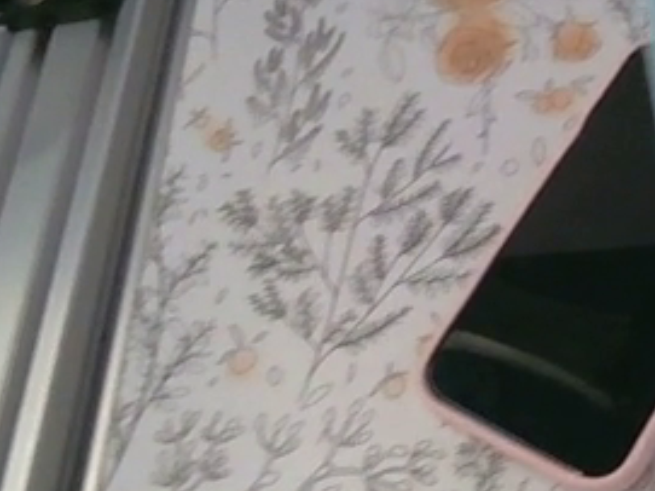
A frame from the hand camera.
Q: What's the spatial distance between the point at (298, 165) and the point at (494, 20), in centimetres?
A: 9.1
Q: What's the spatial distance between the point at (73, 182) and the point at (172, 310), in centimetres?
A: 8.1
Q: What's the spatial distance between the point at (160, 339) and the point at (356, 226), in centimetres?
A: 7.7
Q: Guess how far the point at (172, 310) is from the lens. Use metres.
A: 0.375
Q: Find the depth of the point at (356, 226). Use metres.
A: 0.364
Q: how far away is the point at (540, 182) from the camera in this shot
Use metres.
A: 0.345
